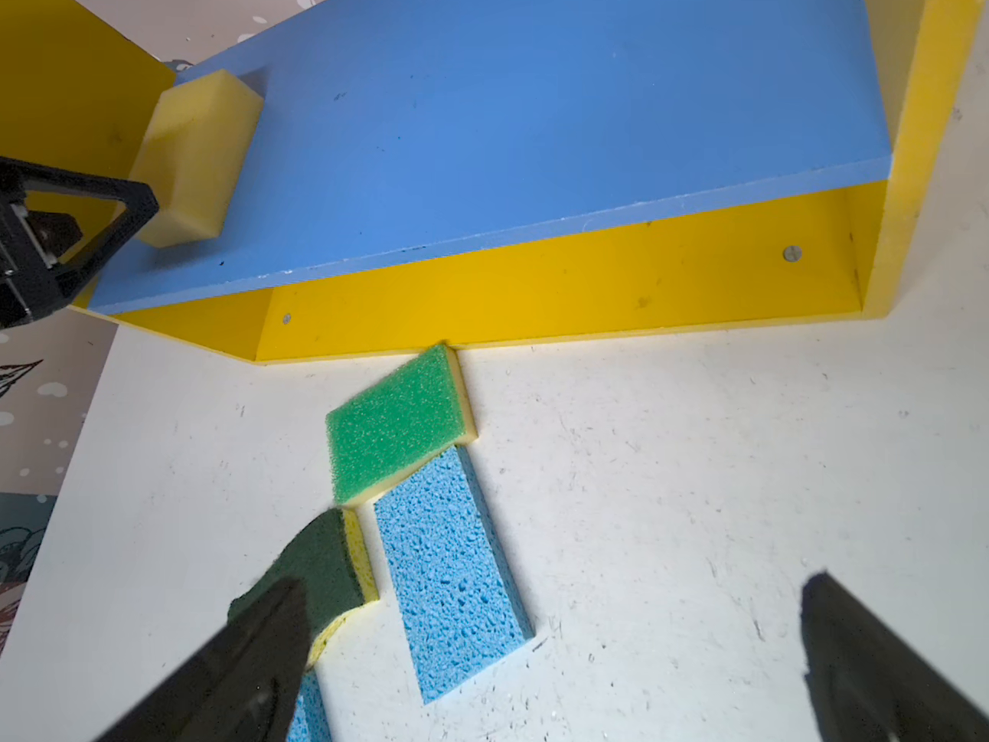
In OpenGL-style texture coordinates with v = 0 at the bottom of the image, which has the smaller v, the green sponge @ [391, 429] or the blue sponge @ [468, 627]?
the blue sponge
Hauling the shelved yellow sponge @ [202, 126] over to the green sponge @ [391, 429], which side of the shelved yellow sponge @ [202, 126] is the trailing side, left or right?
left
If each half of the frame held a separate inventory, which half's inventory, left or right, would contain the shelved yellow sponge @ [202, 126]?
left
